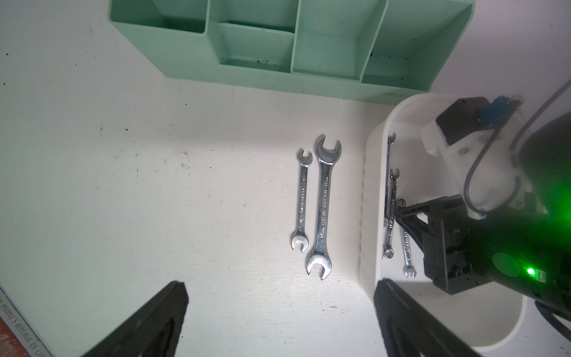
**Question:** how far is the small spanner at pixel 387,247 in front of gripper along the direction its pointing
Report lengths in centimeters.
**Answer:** 13.4

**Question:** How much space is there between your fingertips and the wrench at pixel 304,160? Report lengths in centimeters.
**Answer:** 18.3

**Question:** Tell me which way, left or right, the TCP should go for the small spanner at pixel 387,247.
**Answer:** right

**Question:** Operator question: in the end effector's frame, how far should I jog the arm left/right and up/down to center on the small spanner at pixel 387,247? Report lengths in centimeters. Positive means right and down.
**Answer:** [13.9, 11.1]

